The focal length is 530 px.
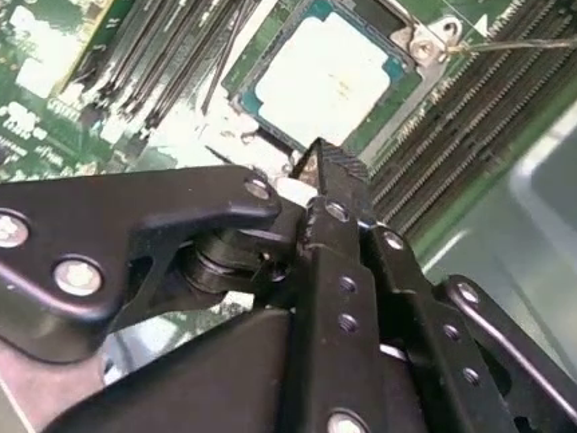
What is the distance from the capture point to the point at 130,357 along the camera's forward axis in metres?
0.31

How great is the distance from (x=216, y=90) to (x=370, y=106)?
0.06m

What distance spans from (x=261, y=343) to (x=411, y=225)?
179 millimetres

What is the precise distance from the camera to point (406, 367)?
0.10 meters

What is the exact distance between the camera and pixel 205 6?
0.671 ft

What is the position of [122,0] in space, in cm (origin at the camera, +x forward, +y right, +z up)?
(18.6, -5.9, 7.7)

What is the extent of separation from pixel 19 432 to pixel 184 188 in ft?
0.17

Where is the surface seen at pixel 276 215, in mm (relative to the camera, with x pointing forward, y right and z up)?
(117, -3, 0)

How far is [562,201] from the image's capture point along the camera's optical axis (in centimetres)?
20.5

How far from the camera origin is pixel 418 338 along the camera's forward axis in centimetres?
9.6

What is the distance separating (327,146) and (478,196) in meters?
0.11

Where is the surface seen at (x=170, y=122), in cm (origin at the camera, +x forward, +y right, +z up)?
(22.7, -5.1, 4.0)

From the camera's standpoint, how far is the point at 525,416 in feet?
0.34

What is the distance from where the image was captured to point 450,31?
212 millimetres

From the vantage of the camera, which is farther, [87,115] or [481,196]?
[481,196]

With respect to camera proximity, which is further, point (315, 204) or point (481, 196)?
point (481, 196)

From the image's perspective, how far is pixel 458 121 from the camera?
227mm

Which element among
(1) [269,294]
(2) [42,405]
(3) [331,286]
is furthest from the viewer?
(1) [269,294]

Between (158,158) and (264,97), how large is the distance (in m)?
0.06

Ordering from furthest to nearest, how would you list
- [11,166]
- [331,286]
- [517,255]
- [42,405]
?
[11,166] → [517,255] → [331,286] → [42,405]

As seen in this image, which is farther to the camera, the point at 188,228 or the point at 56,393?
the point at 188,228

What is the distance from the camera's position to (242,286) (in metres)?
0.12

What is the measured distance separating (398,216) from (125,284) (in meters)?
0.19
